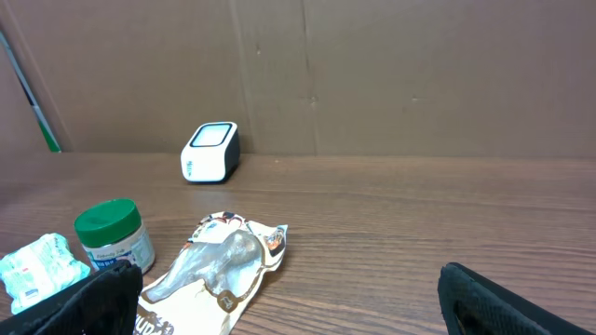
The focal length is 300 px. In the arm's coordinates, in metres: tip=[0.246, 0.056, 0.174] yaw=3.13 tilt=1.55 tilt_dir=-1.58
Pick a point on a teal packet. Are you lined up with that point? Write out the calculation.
Teal packet: at (40, 269)
Spot straight below the gripper: below the image
Error right in the image ≈ -0.343 m
Error up in the image ≈ 0.209 m
Image right, in the arm's axes = (cos(yaw), sin(yaw)) = (cos(3.13), sin(3.13)) = (-1.000, 0.012)
Image up, in the arm's axes = (-sin(yaw), cos(yaw)) = (-0.012, -1.000)
Move = error right × image right + error up × image up = -0.343 × (-1.000, 0.012) + 0.209 × (-0.012, -1.000) = (0.340, -0.213) m
Goal = tip + move = (0.246, 0.056) + (0.340, -0.213) = (0.586, -0.157) m
Distance to move = √(0.340² + (-0.213)²) = 0.401 m
Lined up (within 0.02 m)? 0.401 ≥ 0.02, so no
